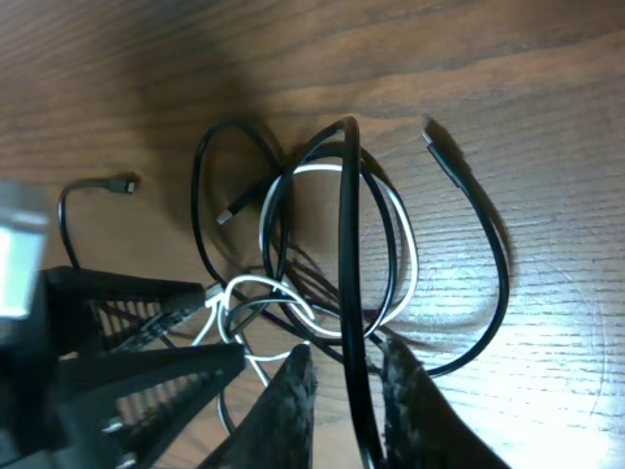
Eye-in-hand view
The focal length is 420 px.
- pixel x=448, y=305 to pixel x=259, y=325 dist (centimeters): 13.6
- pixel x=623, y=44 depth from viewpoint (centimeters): 15.6
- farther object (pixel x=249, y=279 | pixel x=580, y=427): pixel x=249, y=279
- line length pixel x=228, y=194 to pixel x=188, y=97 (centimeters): 6.7
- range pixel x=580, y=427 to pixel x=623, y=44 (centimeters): 18.0
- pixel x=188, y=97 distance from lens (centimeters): 27.4
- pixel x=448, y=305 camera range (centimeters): 22.3
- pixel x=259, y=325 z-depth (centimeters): 29.9
